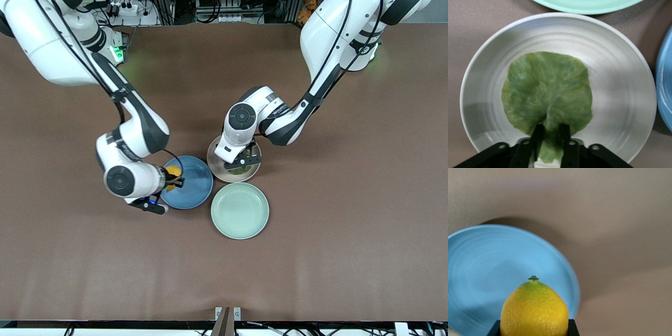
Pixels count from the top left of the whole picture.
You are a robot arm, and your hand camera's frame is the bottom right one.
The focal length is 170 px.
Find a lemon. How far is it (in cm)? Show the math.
Location: (534, 319)
Edges: (500, 324), (567, 324)
Size in the image = 567 − 500 = 67 px
True size ≈ 5.6 cm
Distance = focal length × true size ÷ size in the image = 170 × 5.6 ÷ 67 = 14.2 cm
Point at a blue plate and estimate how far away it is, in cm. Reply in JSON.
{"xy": [480, 276], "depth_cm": 23.7}
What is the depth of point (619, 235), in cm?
21.0
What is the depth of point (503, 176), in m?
0.184
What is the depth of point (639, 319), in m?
0.274
